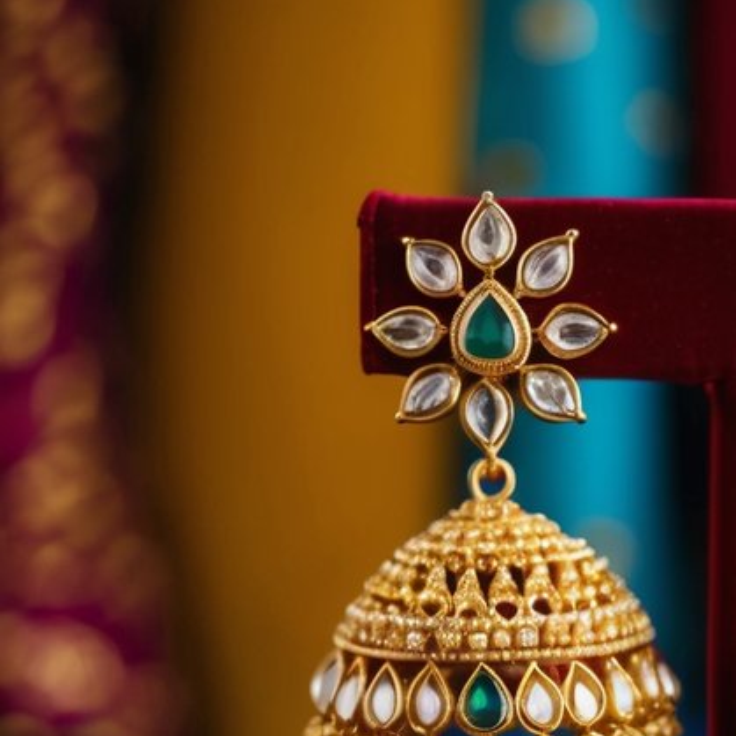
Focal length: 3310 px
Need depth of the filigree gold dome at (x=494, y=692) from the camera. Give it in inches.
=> 13.0 inches
